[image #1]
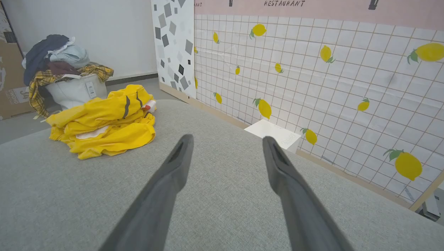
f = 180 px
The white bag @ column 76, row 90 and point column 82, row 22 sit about 24.3 in from each other.
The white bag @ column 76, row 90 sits 44.2 in from the camera.
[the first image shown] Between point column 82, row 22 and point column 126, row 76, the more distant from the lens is point column 126, row 76.
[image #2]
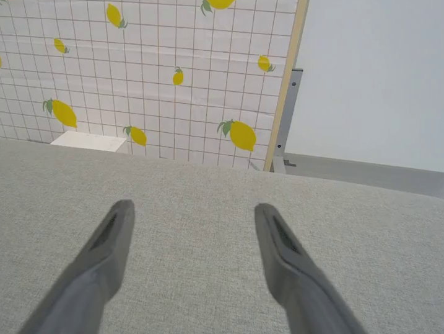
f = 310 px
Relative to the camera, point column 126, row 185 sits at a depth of 14.6 in.
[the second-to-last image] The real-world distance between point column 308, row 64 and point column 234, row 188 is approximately 25.4 in.
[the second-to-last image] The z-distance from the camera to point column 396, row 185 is 24.1 in.
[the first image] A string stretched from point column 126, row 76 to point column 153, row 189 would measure 77.2 in.
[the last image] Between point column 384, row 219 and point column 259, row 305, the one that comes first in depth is point column 259, row 305.
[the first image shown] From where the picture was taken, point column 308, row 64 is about 27.3 in away.
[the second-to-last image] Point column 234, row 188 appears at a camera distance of 9.7 in.
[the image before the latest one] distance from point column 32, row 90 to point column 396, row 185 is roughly 74.0 in
